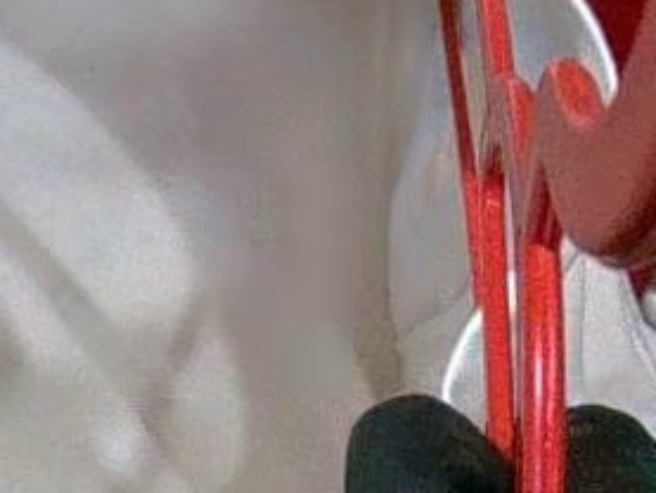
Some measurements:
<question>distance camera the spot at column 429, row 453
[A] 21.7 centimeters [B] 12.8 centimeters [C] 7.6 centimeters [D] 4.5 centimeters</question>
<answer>[C] 7.6 centimeters</answer>
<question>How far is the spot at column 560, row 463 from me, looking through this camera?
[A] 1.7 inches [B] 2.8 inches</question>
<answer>[B] 2.8 inches</answer>
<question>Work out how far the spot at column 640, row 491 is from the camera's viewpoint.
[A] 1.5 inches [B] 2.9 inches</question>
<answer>[B] 2.9 inches</answer>
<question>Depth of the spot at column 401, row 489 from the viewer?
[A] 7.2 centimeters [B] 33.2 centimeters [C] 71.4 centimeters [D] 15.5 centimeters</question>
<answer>[A] 7.2 centimeters</answer>
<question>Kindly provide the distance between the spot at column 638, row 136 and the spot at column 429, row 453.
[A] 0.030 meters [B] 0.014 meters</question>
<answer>[A] 0.030 meters</answer>
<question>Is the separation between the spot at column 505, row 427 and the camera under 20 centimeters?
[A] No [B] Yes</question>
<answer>[B] Yes</answer>
